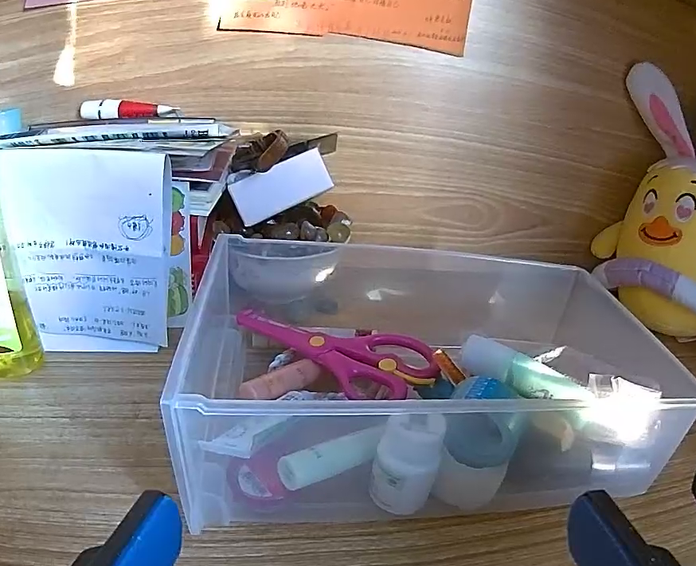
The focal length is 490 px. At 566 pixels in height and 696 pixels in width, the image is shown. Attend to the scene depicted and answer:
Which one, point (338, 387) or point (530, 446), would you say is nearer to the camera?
point (530, 446)

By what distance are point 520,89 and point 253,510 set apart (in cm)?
41.0

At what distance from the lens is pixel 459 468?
7.56 inches

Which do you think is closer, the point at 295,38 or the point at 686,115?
the point at 295,38

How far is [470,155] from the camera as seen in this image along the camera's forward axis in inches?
17.22

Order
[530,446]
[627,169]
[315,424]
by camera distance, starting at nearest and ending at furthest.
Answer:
[315,424] → [530,446] → [627,169]

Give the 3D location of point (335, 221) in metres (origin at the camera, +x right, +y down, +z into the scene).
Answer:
(-0.010, -0.049, 0.384)

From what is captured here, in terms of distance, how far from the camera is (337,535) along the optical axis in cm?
19.8

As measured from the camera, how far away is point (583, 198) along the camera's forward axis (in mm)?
470

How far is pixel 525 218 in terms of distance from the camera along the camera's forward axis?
0.47 meters

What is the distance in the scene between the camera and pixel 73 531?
17.7cm

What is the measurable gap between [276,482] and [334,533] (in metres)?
0.04

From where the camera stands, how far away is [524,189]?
45.9 cm

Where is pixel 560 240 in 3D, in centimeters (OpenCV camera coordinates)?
(22.4, -5.1, 48.9)

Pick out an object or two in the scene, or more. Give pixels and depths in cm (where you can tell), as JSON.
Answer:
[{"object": "clear plastic bin", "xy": [631, 315]}, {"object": "yellow chick plush", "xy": [687, 243], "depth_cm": 35.7}]

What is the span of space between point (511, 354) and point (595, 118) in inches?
13.19

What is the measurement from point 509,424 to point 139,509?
14.3 centimetres

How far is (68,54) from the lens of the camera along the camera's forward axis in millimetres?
335
